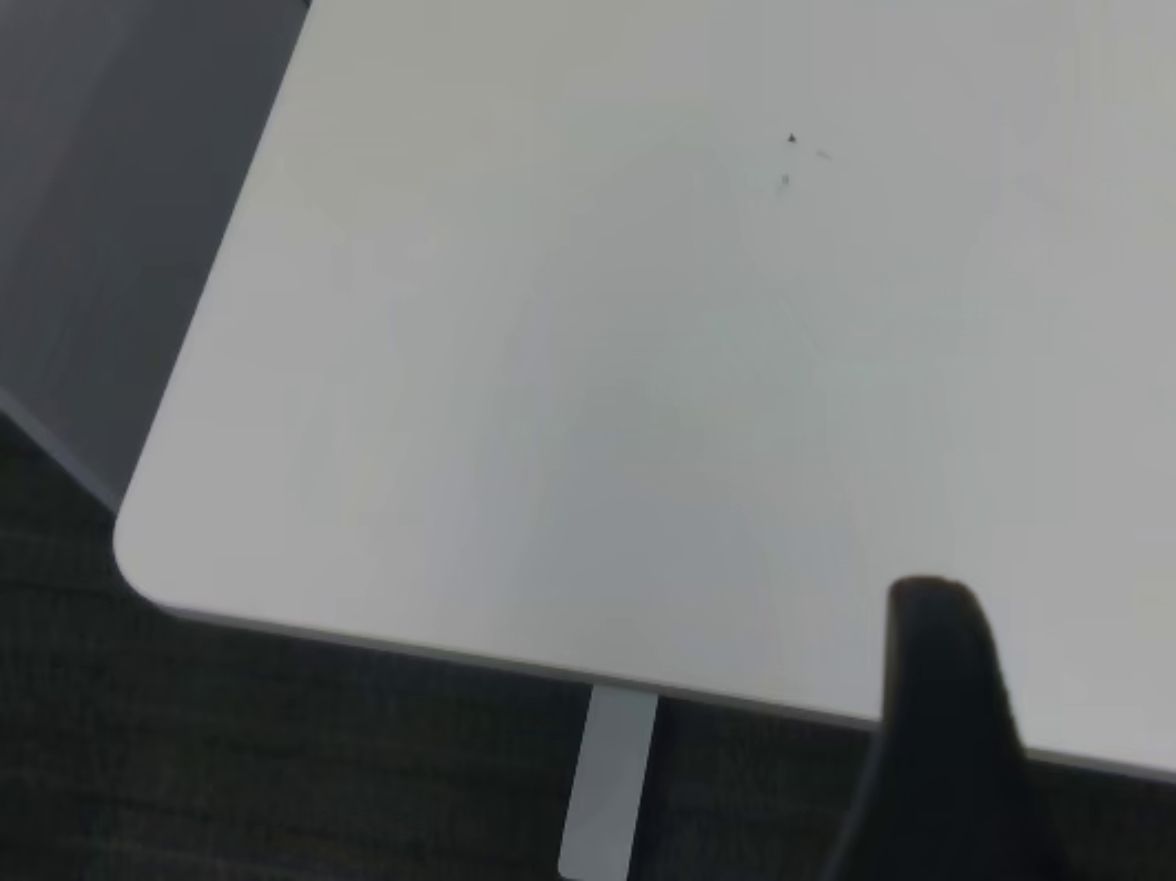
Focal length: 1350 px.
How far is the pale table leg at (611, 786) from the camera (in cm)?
116.9
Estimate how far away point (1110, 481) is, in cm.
50.2
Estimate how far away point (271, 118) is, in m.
0.573
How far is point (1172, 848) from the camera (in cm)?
118.5
